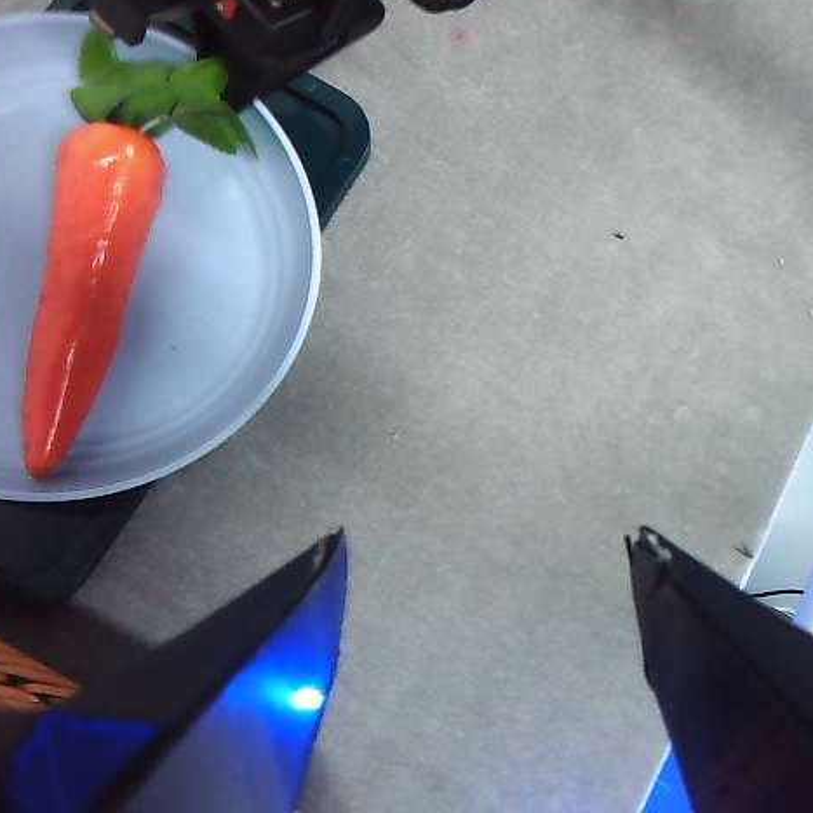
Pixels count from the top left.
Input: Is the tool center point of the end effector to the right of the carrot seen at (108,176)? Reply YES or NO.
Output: YES
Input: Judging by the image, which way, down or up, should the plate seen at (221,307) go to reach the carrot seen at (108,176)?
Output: up
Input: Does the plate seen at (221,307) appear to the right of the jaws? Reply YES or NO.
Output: NO
